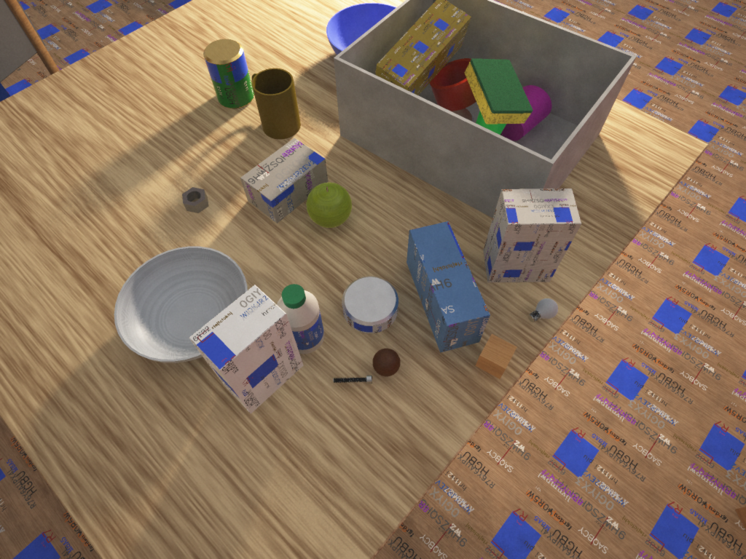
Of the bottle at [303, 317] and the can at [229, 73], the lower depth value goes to the bottle.
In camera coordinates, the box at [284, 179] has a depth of 86 centimeters.
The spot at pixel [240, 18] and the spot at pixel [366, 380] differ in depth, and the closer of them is the spot at pixel [366, 380].
